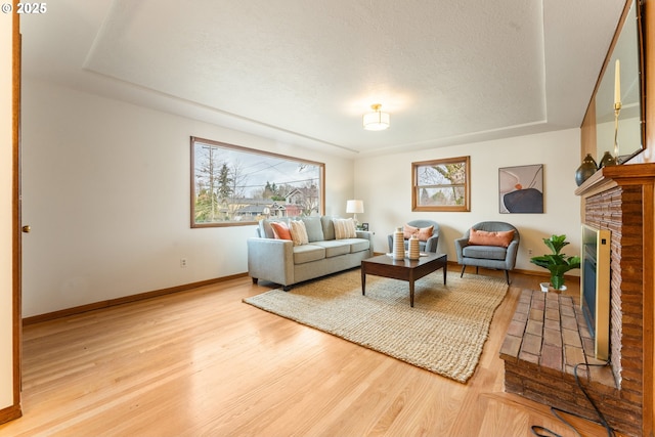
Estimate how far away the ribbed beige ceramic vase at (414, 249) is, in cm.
327.1
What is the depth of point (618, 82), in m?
1.72
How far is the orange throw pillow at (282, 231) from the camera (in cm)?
383.2
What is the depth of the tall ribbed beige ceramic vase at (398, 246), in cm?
326.2
